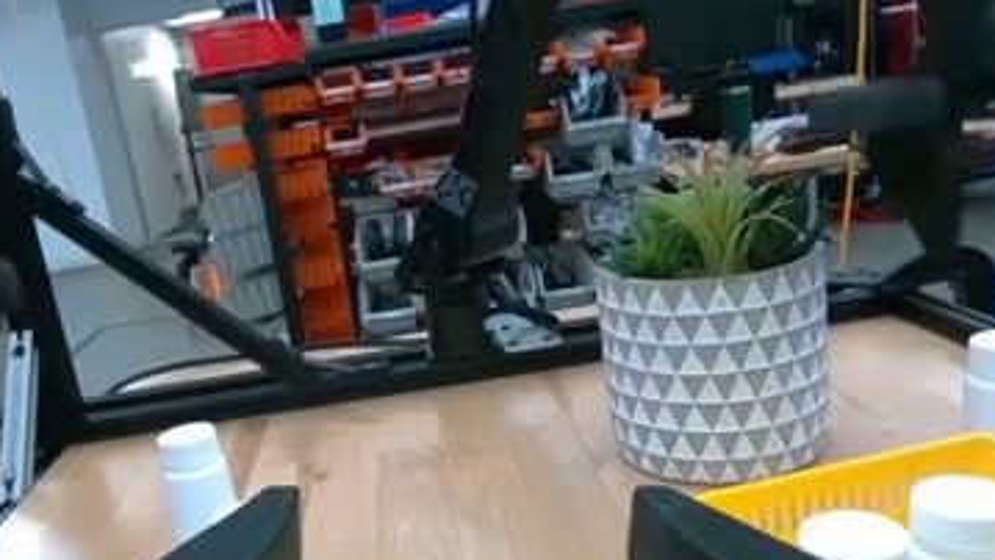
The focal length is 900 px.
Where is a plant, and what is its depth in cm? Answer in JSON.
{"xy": [713, 225], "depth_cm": 50.1}
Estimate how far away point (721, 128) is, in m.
3.20
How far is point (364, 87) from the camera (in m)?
2.31
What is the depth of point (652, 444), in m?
0.54
